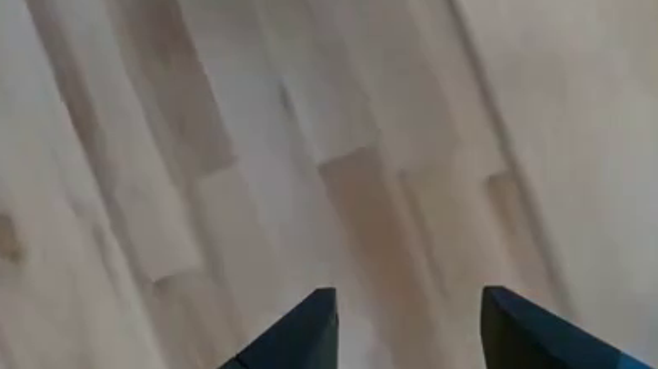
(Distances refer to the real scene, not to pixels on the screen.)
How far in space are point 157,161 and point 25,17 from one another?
0.120 meters

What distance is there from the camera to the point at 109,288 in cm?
34.3

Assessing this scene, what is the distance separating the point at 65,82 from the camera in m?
0.349

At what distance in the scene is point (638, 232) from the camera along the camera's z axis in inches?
7.31

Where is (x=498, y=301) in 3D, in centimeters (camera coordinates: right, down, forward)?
(3.0, 2.1, 9.4)

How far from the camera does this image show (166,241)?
343 mm

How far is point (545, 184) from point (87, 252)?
27.9 cm

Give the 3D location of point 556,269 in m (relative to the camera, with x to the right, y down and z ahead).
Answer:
(0.081, 0.030, 0.186)

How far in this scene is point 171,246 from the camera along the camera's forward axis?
343 mm

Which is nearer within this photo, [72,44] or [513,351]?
[513,351]

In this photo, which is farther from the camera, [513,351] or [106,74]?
[106,74]

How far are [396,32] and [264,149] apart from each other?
0.110m

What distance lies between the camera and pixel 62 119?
0.349 metres

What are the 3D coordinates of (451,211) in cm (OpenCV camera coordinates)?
(7.8, 1.7, 33.6)

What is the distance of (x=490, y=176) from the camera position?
1.103 ft

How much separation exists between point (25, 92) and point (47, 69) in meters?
0.020

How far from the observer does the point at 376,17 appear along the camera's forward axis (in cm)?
34.4

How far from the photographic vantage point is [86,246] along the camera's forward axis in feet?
1.131

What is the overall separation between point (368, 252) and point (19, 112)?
23.3cm

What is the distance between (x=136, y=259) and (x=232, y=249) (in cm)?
6.1

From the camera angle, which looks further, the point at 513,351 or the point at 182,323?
the point at 182,323
